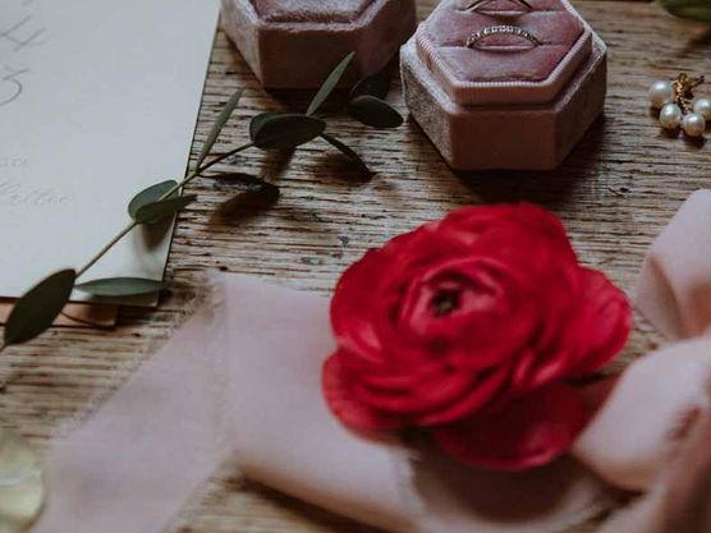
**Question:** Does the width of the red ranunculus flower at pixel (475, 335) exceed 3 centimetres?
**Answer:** yes

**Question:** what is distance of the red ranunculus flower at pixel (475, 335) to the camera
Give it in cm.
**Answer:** about 37.4 centimetres

